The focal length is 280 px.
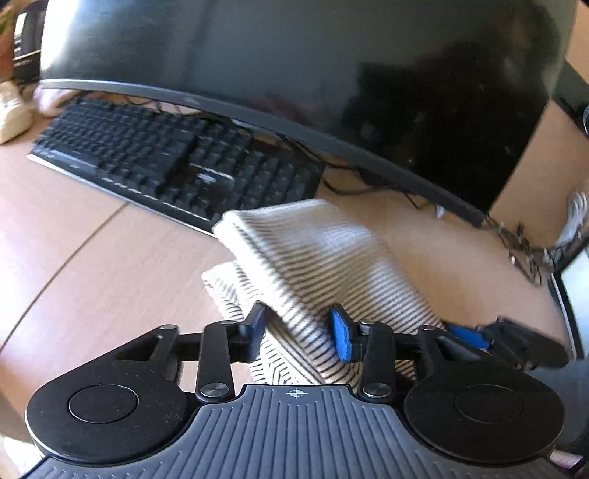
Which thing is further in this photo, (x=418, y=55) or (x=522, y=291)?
(x=522, y=291)

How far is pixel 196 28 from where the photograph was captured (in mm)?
205

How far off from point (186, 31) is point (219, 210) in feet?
0.663

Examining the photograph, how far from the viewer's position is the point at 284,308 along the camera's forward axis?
128mm

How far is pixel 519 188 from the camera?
0.392 metres

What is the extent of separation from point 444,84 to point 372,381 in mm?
245

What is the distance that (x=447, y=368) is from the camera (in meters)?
0.065

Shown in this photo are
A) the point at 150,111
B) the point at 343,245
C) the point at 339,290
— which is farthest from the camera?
the point at 150,111

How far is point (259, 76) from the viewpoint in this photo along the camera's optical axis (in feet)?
0.757

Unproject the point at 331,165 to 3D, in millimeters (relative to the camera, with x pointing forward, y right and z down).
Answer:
(407, 54, -118)

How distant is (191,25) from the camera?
0.203 meters

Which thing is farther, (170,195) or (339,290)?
(170,195)

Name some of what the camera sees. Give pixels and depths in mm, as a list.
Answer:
- dark curved monitor [331, 74]: 215 mm
- pale wooden desk [91, 265]: 205 mm
- black keyboard [172, 158]: 267 mm

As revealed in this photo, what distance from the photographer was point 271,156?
292 millimetres

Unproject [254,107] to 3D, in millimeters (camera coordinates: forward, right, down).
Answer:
(253, -42, -137)

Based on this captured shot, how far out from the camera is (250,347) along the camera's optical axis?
0.099 m

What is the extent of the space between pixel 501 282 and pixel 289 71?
43.1 cm

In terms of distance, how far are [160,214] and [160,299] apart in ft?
0.310
